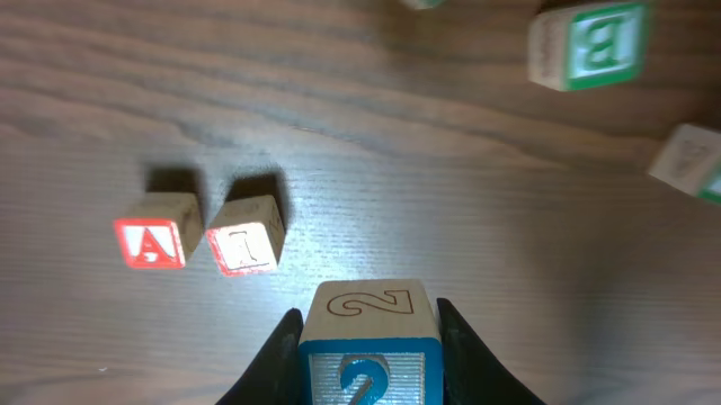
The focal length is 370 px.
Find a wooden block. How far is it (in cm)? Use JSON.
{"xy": [159, 230], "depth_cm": 17.8}
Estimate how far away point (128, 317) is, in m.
0.242
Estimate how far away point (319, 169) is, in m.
0.199
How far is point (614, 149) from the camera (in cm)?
19.9
